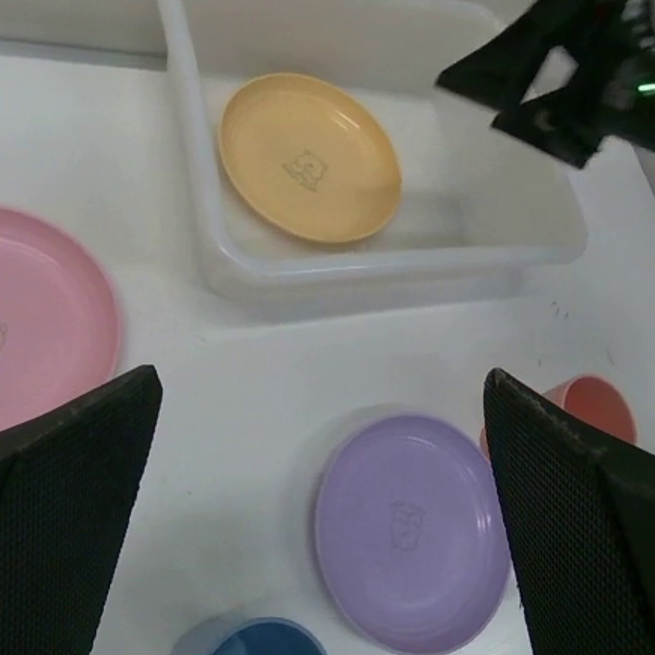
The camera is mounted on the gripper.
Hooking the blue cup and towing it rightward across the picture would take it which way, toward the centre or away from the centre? toward the centre
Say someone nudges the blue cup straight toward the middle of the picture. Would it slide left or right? right
